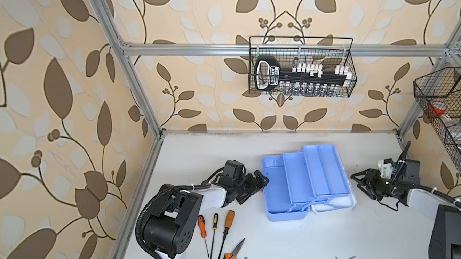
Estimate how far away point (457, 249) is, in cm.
47.2
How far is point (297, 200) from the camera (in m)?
0.897
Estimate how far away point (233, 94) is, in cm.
110.4
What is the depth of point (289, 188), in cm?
91.5
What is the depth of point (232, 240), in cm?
89.8
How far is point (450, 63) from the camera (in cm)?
91.8
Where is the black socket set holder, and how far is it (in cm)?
(302, 79), 85.2 cm
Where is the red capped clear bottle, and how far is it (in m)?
(439, 109), 0.821 m
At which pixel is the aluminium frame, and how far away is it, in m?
(446, 52), 0.927 m
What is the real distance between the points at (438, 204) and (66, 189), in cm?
94.5
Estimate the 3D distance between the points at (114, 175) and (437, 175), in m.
1.241
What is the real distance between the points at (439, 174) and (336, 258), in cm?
55.3
